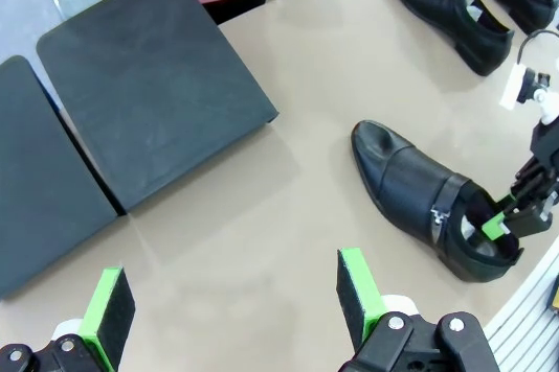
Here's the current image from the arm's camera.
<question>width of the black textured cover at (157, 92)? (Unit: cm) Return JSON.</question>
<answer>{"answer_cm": 21.1}</answer>
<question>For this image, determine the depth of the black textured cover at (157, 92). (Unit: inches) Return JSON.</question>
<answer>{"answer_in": 17.4}</answer>
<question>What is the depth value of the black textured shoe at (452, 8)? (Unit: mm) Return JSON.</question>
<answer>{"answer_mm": 498}</answer>
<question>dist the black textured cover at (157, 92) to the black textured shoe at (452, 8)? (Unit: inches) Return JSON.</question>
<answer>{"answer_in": 18.7}</answer>
